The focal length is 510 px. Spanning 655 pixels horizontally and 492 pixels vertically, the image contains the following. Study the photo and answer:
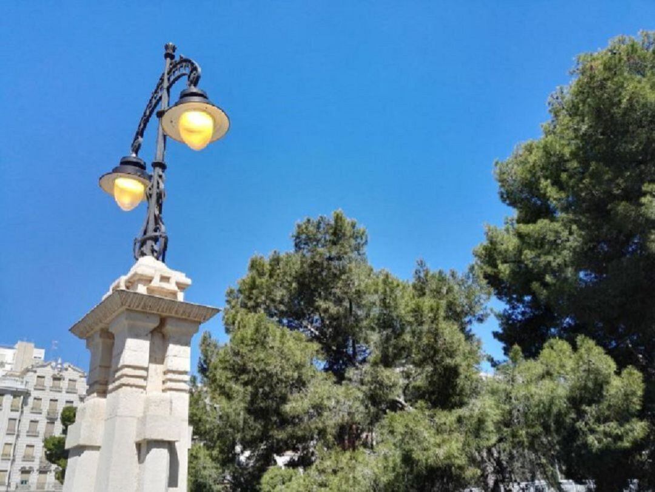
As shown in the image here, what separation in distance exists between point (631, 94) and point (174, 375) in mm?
8294

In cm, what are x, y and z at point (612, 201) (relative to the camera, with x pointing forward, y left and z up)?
(911, -506, 79)

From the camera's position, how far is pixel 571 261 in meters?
9.55

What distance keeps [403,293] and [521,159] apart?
5173mm

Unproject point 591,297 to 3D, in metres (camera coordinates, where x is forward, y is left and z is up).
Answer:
(9.16, -4.71, -0.92)

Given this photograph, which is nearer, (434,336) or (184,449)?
(184,449)

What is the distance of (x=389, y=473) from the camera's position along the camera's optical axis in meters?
7.88

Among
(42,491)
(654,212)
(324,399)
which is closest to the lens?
(654,212)

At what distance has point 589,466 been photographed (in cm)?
819

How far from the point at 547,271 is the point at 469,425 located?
148 inches

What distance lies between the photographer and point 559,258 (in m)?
9.77

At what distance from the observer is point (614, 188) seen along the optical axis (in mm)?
8836

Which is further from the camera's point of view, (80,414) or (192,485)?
(192,485)

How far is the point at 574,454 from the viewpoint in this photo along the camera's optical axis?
26.9 feet

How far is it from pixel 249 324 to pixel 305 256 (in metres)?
2.87

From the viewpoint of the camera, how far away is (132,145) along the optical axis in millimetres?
4145

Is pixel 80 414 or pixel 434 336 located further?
pixel 434 336

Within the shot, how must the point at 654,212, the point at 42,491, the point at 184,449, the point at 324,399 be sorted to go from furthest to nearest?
the point at 42,491, the point at 324,399, the point at 654,212, the point at 184,449

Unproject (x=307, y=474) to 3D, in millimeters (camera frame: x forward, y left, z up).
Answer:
(9086, 349, -4049)

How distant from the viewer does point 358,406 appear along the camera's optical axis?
9531mm

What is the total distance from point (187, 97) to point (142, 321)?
1488mm

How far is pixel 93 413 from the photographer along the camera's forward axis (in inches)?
131

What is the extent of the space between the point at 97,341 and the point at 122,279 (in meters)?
0.48
